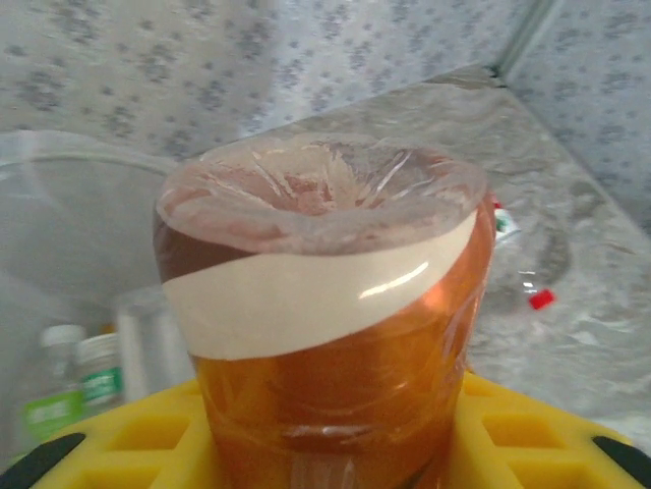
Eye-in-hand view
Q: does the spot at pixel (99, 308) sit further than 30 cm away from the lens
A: yep
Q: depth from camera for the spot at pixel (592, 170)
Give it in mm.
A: I'd say 752 mm.
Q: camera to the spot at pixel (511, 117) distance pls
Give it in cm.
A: Somewhere near 73.0 cm.
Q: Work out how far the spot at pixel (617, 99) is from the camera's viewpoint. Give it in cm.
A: Approximately 67.2 cm.
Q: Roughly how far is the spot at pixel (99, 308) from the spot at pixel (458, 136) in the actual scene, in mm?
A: Around 593 mm, point to point.
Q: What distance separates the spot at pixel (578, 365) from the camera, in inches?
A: 20.8 in, roughly.
